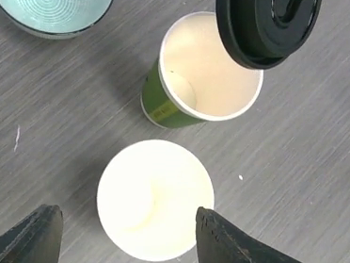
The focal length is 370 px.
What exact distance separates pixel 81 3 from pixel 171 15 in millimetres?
104

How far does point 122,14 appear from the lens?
1.322 ft

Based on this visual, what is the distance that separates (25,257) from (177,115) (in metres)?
0.238

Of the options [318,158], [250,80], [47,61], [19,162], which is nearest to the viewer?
[250,80]

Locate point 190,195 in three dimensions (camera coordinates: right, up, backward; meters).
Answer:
(0.012, -0.051, -0.296)

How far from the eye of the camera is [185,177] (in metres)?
0.292

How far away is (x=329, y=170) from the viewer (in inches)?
18.20

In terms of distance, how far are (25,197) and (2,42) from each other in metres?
0.152

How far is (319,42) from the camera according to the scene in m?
0.490

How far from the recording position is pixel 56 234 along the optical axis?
135mm

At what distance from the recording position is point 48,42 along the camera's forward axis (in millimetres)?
369

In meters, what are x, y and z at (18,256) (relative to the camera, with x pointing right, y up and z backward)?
(-0.040, -0.031, -0.088)

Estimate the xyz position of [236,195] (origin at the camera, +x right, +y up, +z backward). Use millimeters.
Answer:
(67, -71, -413)

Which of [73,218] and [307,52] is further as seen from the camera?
[307,52]

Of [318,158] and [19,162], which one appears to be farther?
[318,158]

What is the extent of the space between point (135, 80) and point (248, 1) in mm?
193

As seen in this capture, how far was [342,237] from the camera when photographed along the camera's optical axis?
1.485ft

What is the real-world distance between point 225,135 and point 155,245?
184mm

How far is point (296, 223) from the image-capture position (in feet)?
1.421

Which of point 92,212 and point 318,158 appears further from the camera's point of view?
point 318,158

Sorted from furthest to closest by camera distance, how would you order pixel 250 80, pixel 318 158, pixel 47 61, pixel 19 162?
pixel 318 158 > pixel 47 61 > pixel 19 162 > pixel 250 80

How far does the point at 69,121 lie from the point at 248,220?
0.221m

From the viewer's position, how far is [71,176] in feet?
1.157
